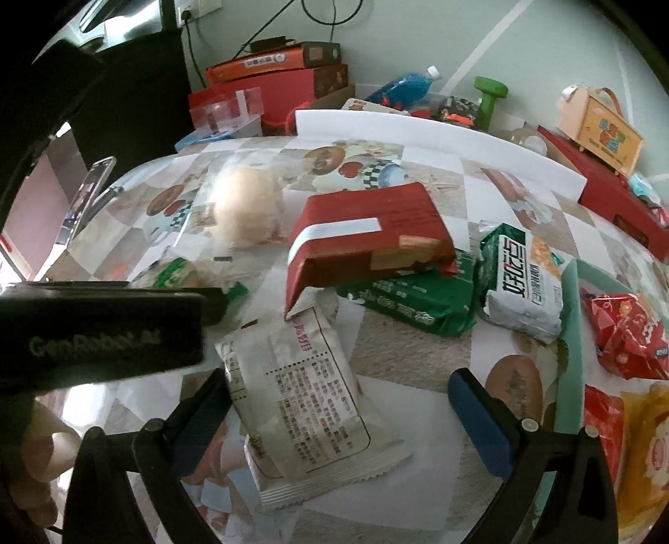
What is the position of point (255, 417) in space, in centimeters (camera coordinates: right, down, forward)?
(-3.3, 4.8, 8.9)

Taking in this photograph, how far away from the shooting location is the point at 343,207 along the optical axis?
109mm

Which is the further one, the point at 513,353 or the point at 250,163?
the point at 250,163

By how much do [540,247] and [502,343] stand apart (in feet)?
0.220

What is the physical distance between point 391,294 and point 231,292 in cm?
9.3

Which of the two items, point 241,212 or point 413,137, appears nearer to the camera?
point 241,212

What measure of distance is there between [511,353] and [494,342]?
0.042 ft

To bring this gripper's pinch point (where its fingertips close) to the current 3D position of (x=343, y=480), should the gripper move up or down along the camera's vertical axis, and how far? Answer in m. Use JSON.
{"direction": "down", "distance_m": 0.039}

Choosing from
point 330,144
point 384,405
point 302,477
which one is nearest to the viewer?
point 302,477

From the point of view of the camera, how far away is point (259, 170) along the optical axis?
0.457 ft

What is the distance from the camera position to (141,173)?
29.3 cm

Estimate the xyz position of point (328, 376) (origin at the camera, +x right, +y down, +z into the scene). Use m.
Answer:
(-0.004, 0.031, 0.096)

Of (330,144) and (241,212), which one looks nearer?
(241,212)

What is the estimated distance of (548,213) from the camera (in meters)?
0.181

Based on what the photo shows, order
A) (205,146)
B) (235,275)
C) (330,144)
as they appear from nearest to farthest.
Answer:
(235,275) < (330,144) < (205,146)

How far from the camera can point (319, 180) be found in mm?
204

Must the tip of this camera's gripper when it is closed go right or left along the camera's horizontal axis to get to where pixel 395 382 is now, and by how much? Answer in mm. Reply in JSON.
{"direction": "right", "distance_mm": 25}

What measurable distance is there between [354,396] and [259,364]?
0.040m

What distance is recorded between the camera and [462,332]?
0.373 feet

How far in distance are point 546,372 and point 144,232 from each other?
331mm

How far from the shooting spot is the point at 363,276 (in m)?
0.110

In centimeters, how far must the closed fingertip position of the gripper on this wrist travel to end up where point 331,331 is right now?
3.2

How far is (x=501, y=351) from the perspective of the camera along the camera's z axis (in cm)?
11.7

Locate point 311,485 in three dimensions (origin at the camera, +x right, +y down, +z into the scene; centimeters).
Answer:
(-1.1, 7.7, 8.4)

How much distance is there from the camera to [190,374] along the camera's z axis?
0.113 metres

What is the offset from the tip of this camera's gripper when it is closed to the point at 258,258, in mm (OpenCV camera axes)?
(-53, -60, 30)

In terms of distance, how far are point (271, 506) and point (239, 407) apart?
47 mm
